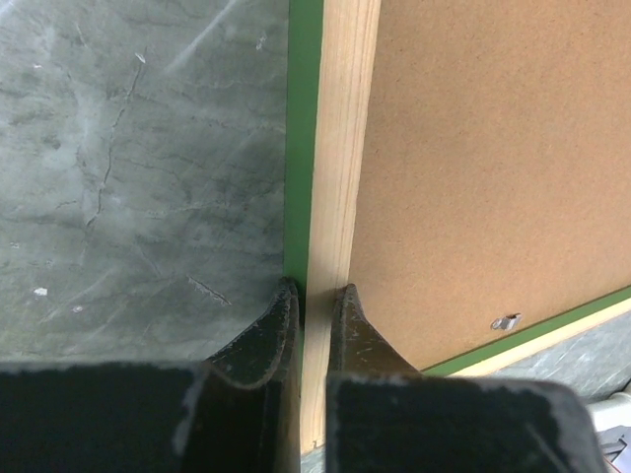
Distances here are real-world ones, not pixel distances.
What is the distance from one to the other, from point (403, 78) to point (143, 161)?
3.02 inches

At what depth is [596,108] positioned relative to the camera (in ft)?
0.566

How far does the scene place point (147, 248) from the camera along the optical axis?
126mm

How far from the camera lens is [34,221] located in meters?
0.110

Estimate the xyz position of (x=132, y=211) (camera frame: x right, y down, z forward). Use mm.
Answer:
(-50, -7, 119)

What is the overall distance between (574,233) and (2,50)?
0.785 ft

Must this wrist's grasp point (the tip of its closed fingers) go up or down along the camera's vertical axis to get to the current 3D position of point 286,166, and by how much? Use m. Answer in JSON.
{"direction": "up", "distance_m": 0.040}

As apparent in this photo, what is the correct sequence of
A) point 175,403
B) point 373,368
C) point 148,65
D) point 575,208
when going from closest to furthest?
point 175,403 → point 373,368 → point 148,65 → point 575,208

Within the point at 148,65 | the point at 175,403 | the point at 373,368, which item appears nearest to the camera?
the point at 175,403

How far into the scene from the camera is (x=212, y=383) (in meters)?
0.038

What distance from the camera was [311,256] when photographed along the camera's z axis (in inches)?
5.17

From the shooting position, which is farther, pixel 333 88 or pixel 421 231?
pixel 421 231

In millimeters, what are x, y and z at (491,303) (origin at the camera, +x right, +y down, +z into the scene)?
(91, 34, 214)

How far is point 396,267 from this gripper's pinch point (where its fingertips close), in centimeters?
3.4

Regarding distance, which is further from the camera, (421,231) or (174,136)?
(421,231)

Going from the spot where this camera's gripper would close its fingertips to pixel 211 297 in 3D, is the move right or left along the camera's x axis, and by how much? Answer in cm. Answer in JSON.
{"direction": "left", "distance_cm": 3.8}

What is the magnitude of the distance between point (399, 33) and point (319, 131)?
0.037 metres

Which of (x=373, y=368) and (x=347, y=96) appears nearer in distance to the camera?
(x=373, y=368)

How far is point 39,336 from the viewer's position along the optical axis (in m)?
0.126

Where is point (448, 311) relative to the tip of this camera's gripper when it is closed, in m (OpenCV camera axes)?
(0.060, 0.018, 0.050)

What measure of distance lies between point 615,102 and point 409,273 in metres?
0.118

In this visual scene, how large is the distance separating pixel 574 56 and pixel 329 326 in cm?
13.8

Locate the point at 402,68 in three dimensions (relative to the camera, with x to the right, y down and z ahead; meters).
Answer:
(0.026, -0.049, 0.123)

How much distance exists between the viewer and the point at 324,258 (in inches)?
5.25

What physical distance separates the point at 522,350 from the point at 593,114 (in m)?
0.141

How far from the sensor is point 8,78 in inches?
3.68

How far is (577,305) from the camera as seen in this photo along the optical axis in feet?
0.866
